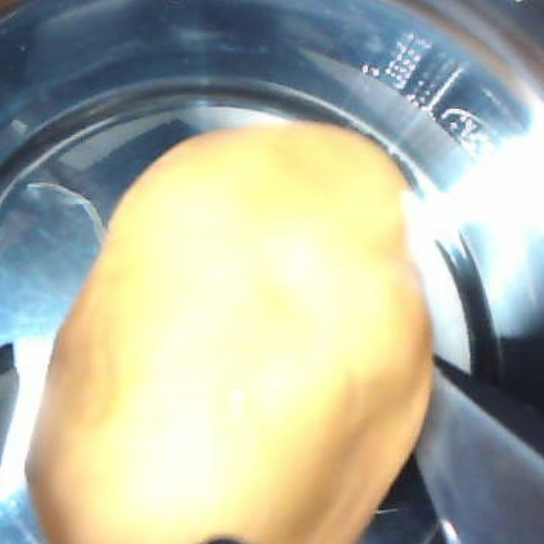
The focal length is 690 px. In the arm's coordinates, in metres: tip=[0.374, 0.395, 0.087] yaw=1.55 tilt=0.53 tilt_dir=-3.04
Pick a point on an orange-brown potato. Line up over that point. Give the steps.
Orange-brown potato: pixel (239, 337)
Going straight down, the gripper lands at: (212, 361)
Gap right in the image ~ 0.007 m
Gap up in the image ~ 0.005 m
Image right, in the arm's axes = (cos(yaw), sin(yaw)) = (cos(1.55), sin(1.55)) = (0.021, 1.000)
Image up, in the arm's axes = (-sin(yaw), cos(yaw)) = (-1.000, 0.021)
Move = gap right * image right + gap up * image up = 0.007 * (0.021, 1.000) + 0.005 * (-1.000, 0.021) = (-0.005, 0.007) m
Goal = tip + move = (0.374, 0.395) + (-0.005, 0.007) = (0.369, 0.402) m
Distance to move = sqrt((-0.005)**2 + 0.007**2) = 0.009 m
Lined up before the move (within 0.02 m)? 0.009 < 0.02, so yes
